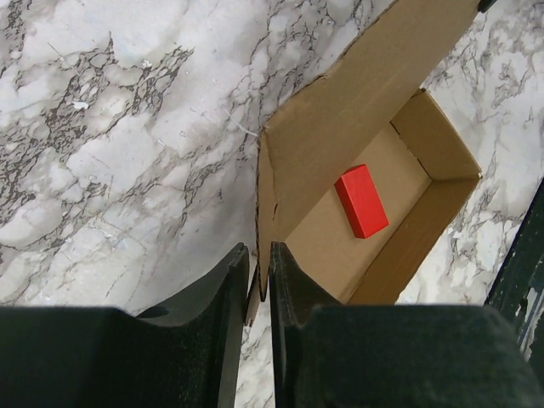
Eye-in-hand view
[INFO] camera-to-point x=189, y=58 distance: 255 mm.
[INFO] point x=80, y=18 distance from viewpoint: 229 mm.
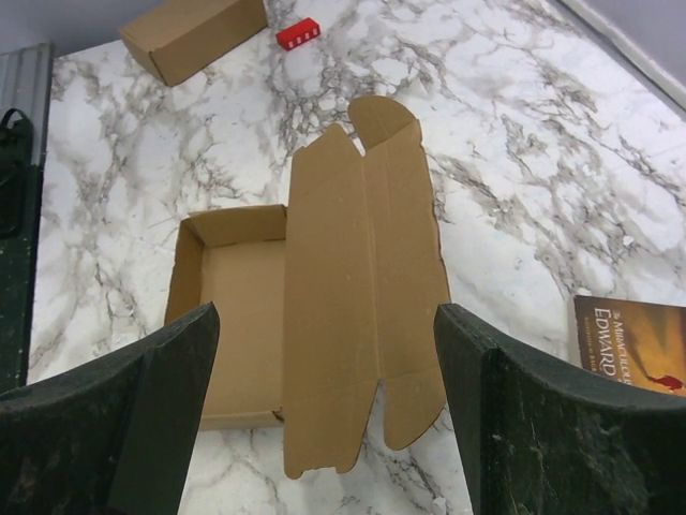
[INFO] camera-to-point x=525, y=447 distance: 79 mm.
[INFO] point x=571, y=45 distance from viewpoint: 527 mm.
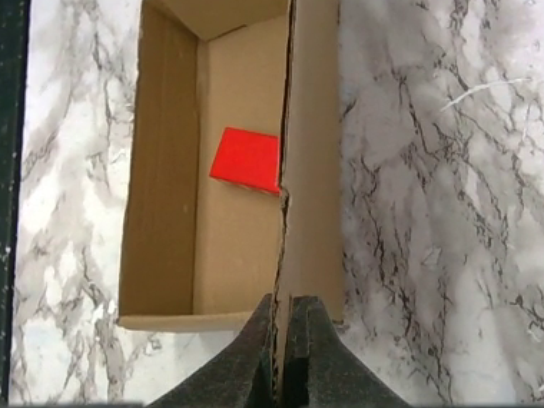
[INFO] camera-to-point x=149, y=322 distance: 254 mm.
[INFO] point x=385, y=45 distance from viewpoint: 294 mm.
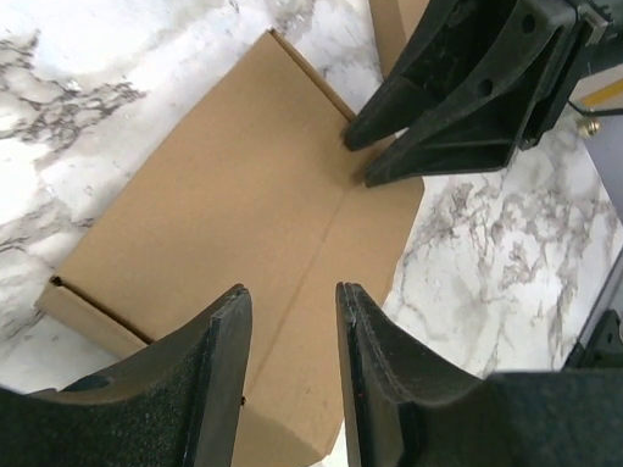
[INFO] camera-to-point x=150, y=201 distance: 203 mm.
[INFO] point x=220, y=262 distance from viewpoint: 214 mm.
